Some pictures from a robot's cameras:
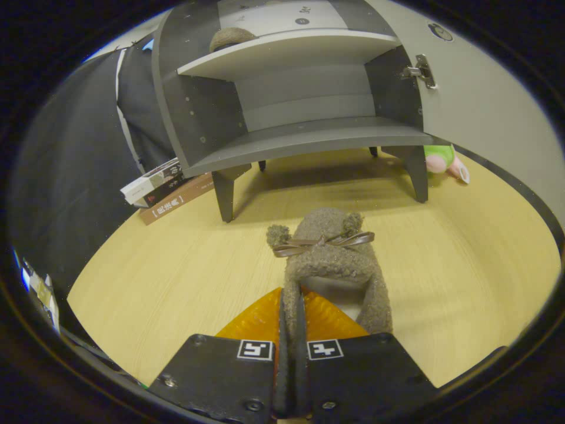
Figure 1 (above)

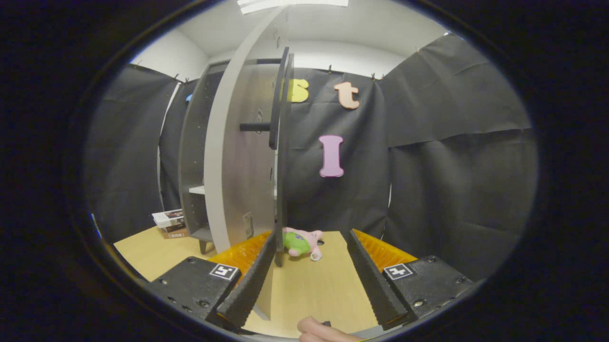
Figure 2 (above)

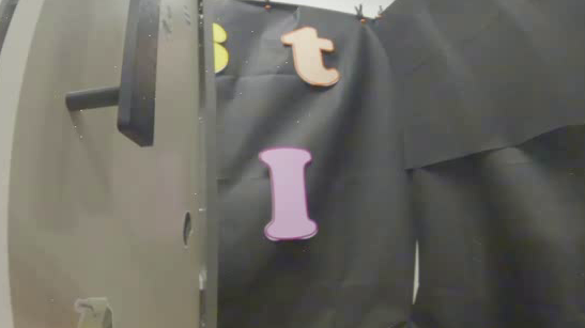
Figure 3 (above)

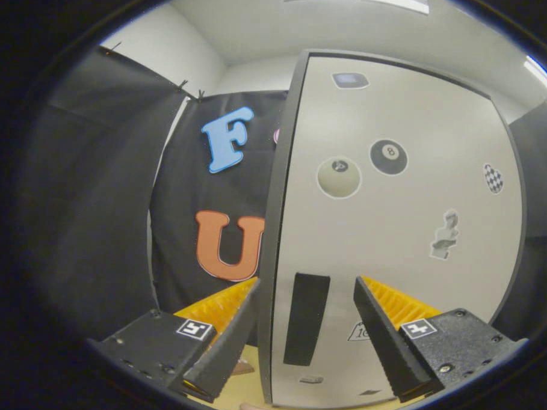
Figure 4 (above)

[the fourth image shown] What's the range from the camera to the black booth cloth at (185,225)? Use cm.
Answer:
Around 91.7 centimetres.
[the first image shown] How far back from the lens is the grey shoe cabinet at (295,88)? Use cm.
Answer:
The grey shoe cabinet at (295,88) sits about 38.9 centimetres away.
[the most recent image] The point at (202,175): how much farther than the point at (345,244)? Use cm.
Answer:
My estimate is 76.8 centimetres.
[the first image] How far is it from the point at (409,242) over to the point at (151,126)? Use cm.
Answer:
My estimate is 108.5 centimetres.
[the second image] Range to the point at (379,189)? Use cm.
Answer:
Roughly 94.6 centimetres.
